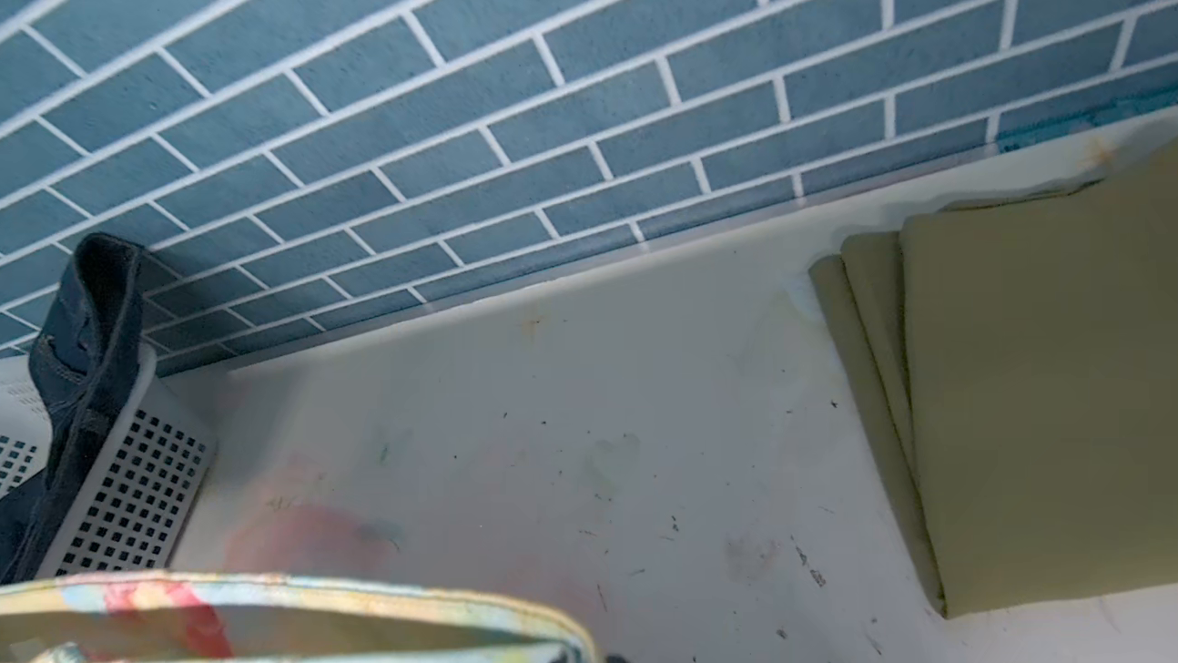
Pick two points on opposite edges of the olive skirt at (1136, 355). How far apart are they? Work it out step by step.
Actual size ≈ 19.9 cm
Opposite edges: (1108, 170), (1171, 583)
Size in pixels = √((1171 − 1108)² + (583 − 170)²) = 418 px
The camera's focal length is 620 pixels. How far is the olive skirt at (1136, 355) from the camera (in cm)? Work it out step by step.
Depth = focal length × actual size / size in pixels = 620 × 19.9 / 418 = 29.5 cm
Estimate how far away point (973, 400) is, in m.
0.315
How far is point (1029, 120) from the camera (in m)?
0.408
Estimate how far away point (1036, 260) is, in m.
0.326
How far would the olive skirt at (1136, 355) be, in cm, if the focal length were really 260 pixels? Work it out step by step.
Depth = focal length × actual size / size in pixels = 260 × 19.9 / 418 = 12.4 cm
